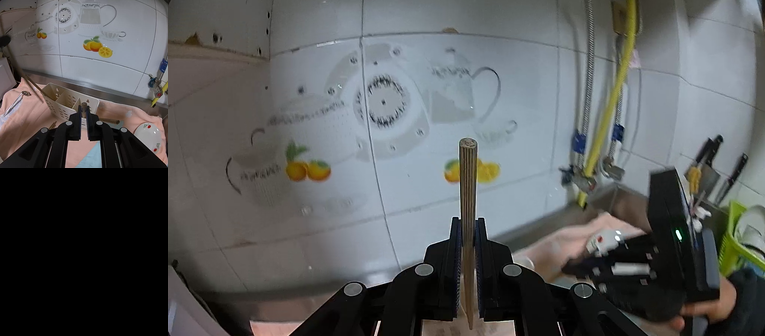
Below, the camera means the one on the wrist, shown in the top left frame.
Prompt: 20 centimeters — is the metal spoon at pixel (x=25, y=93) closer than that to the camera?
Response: No.

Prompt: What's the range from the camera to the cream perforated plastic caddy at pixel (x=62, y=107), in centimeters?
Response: ~21.8 centimeters.

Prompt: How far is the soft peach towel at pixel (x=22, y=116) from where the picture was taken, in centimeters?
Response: ~28.6 centimeters.

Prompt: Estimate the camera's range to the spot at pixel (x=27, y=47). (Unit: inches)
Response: ~12.7 inches.

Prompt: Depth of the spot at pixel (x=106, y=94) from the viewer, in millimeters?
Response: ~305 millimeters.

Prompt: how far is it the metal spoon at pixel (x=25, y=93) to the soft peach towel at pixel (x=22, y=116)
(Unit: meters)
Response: ~0.144 meters.

